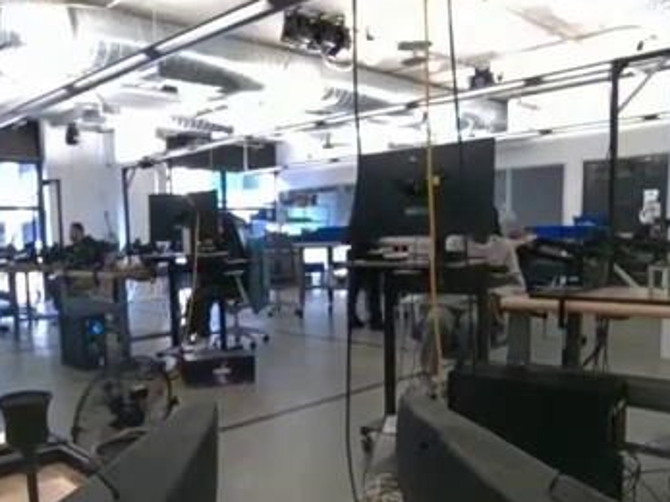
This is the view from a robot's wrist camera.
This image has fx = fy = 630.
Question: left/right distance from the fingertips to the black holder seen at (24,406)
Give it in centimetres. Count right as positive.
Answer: -14.0

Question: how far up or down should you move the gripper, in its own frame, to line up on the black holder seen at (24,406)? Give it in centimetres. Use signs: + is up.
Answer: -11.6

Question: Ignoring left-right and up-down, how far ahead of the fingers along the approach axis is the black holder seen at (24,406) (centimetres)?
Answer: 21.4

